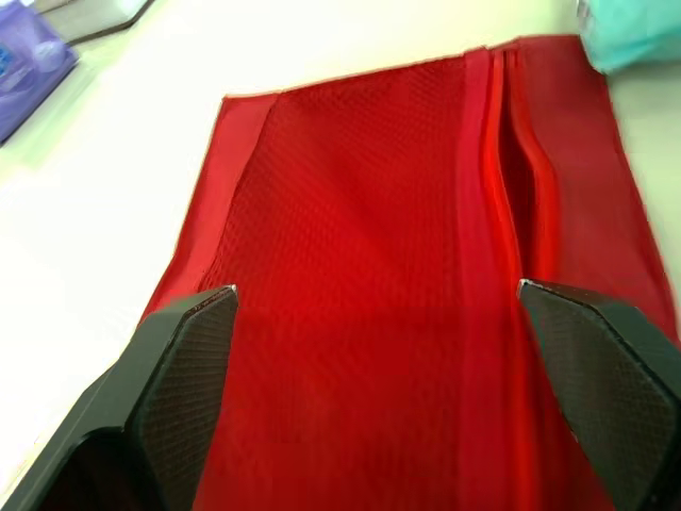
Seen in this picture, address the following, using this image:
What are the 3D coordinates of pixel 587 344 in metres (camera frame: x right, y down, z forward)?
(0.044, 0.016, 0.074)

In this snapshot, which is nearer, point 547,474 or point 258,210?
point 547,474

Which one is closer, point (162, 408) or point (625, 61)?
point (162, 408)

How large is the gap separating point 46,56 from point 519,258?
0.446 metres

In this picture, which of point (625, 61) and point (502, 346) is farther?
point (625, 61)

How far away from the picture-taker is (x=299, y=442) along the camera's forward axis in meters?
0.108

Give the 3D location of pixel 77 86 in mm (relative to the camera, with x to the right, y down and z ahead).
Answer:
(-232, -149, 357)

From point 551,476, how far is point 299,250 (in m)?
0.099

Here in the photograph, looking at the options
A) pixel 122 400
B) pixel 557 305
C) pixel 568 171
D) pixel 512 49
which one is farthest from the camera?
pixel 512 49

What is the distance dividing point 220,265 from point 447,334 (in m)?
0.090

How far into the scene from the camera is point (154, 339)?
0.227 feet

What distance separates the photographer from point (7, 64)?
1.145 feet

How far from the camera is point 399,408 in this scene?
10.7cm

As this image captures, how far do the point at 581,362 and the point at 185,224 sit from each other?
16.1cm

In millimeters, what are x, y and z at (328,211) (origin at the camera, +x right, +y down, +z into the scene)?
(-5, -17, 156)

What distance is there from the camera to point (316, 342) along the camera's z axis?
12.5 centimetres

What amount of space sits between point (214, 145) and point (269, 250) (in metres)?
0.085

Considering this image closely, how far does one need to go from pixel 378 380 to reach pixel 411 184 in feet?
0.234

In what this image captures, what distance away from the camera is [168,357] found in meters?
0.065

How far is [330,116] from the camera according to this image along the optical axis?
0.188 m

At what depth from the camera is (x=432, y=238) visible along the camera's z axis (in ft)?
0.435

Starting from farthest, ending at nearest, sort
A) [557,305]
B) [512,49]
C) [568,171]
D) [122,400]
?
[512,49] → [568,171] → [557,305] → [122,400]

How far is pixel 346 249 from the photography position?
0.142 metres
